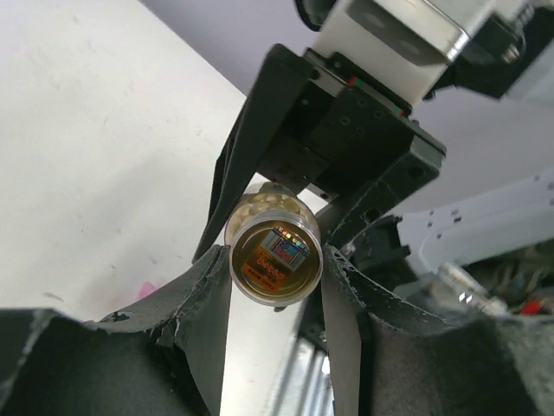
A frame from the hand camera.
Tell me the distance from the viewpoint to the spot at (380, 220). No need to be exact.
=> about 44 cm
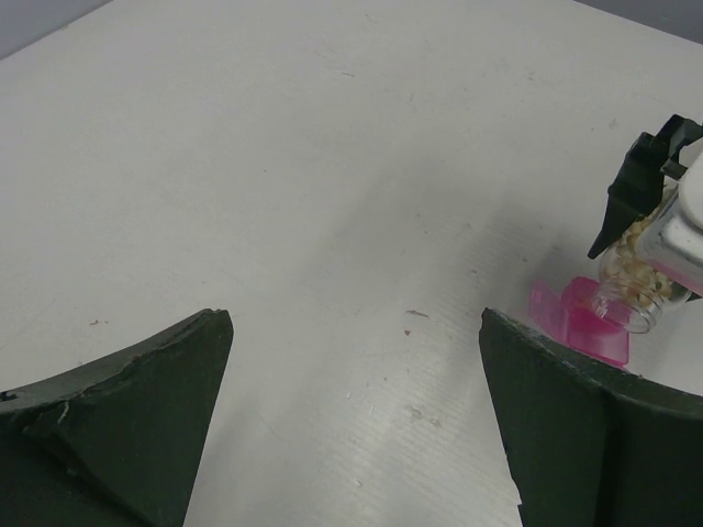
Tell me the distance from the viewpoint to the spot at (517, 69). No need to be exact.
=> about 44 cm
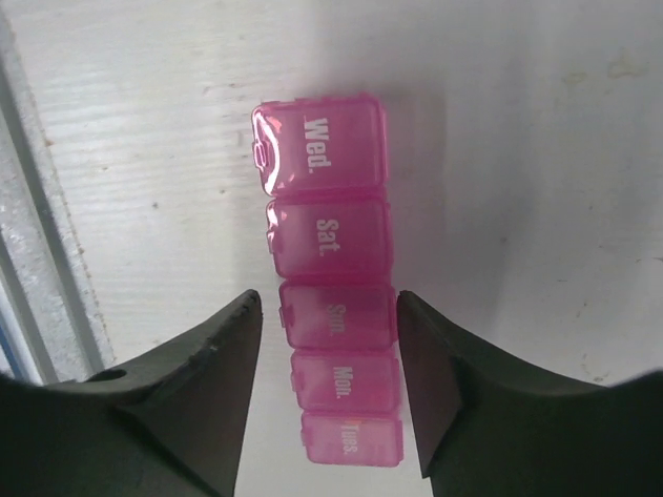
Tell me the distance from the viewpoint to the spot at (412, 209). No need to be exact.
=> about 15 cm
